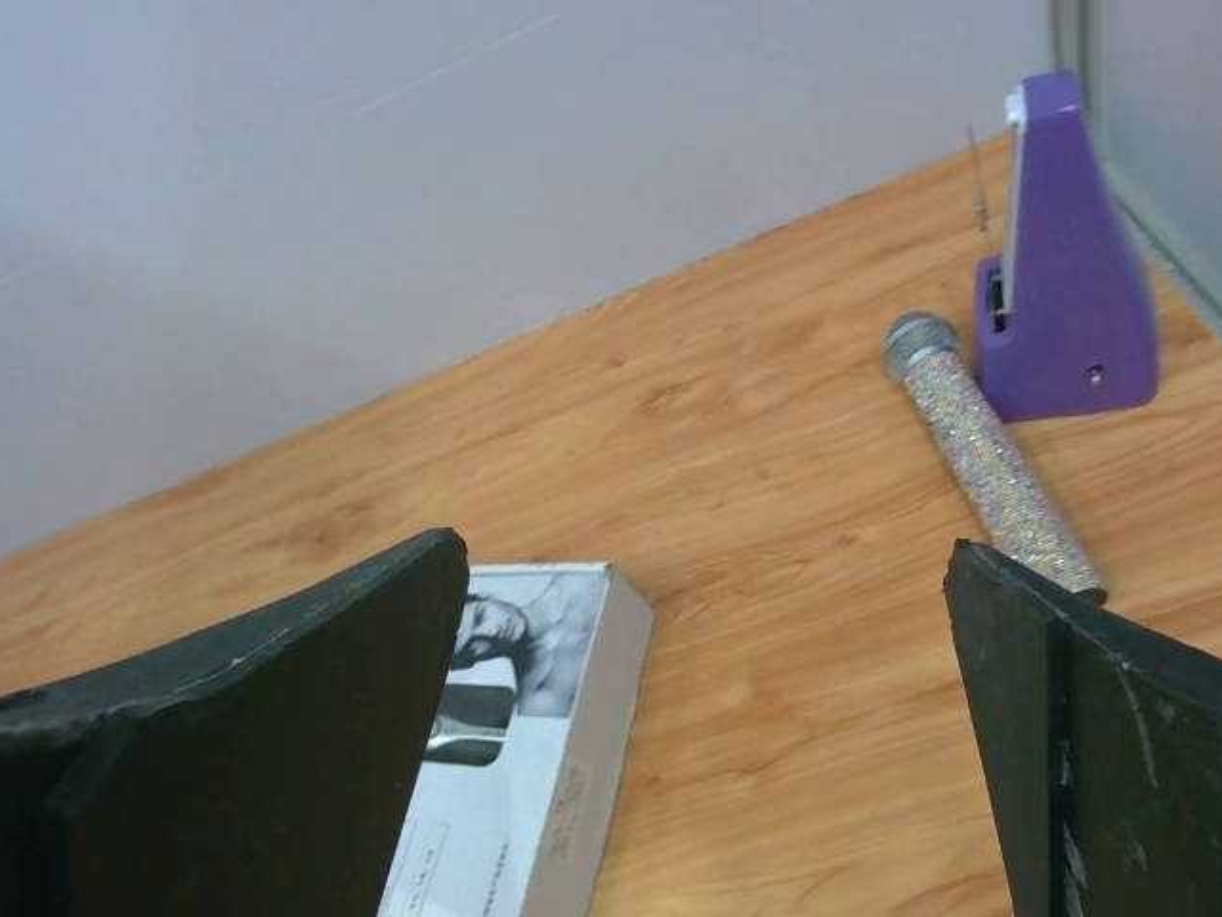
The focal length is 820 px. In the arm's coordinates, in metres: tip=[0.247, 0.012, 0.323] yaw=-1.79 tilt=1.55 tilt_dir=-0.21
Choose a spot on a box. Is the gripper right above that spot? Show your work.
Box: pixel (503, 835)
Where the gripper would land: (943, 886)
Gap right in the image ≈ -0.206 m
Gap up in the image ≈ 0.025 m
Image right, in the arm's axes = (cos(yaw), sin(yaw)) = (cos(-1.79), sin(-1.79)) = (-0.217, -0.976)
Image up, in the arm's axes = (-sin(yaw), cos(yaw)) = (0.976, -0.217)
Move = gap right × image right + gap up × image up = -0.206 × (-0.217, -0.976) + 0.025 × (0.976, -0.217) = (0.069, 0.196) m
New position = tip + move = (0.247, 0.012) + (0.069, 0.196) = (0.316, 0.208) m
Length of the move = √(0.069² + 0.196²) = 0.208 m
Lined up (within 0.02 m)? 0.208 ≥ 0.02, so no
